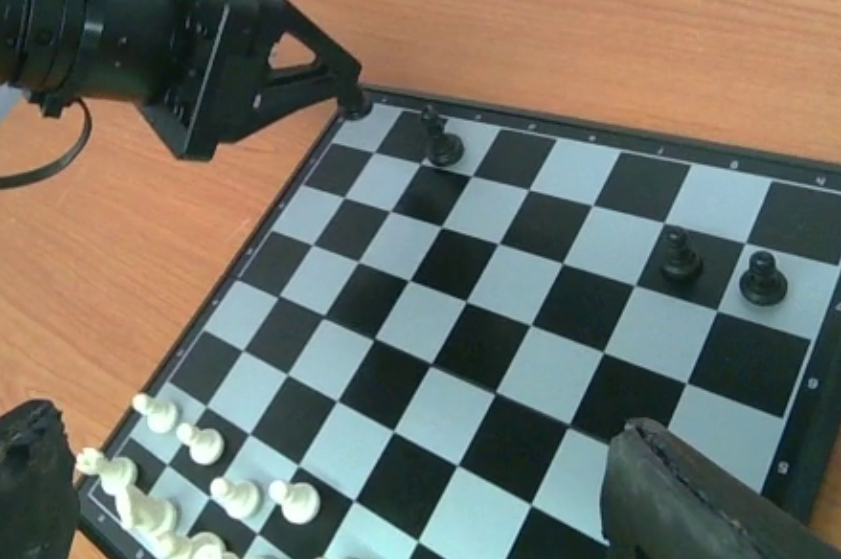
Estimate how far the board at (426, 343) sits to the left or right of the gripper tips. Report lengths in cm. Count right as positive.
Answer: +3.6
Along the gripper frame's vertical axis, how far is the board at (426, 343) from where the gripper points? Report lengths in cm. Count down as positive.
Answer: +13.9
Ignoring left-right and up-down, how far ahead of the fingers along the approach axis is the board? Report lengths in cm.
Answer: 19.0
